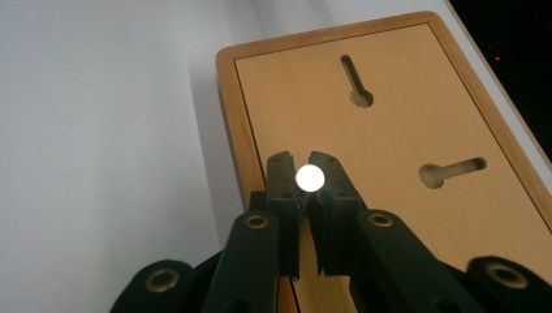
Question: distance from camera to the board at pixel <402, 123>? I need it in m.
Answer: Approximately 0.108 m.

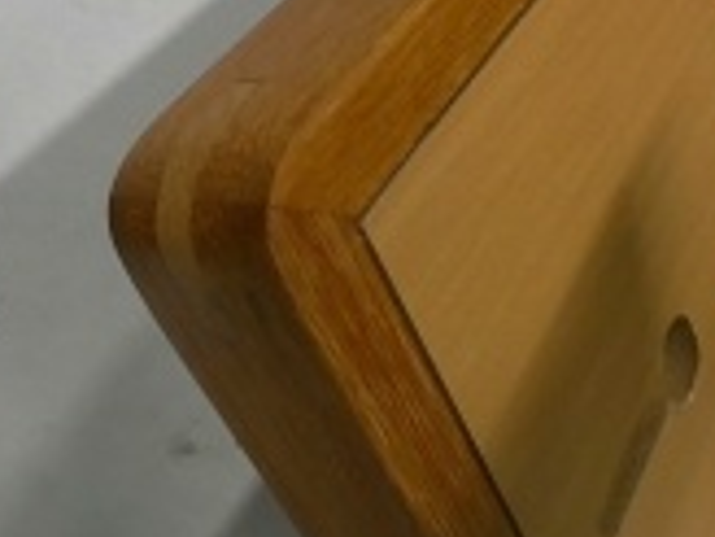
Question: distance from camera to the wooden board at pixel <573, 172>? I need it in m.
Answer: Approximately 0.096 m.

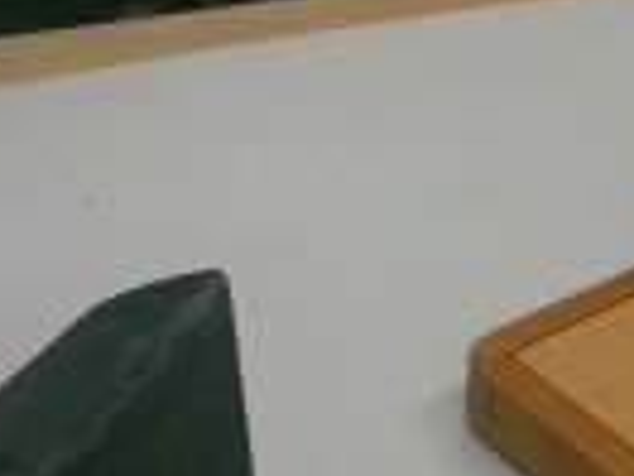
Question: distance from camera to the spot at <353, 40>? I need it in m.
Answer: Approximately 0.461 m.

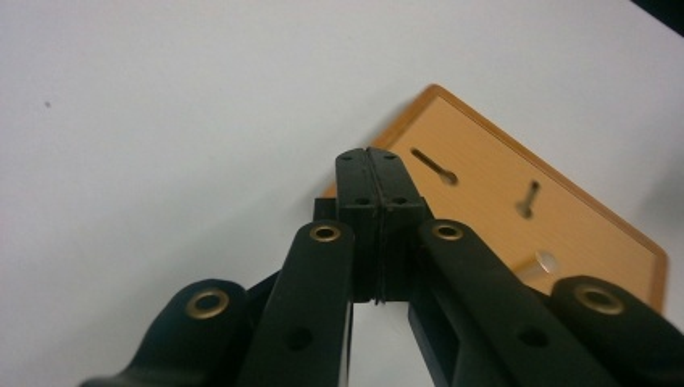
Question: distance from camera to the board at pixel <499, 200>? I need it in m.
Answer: Approximately 0.191 m.

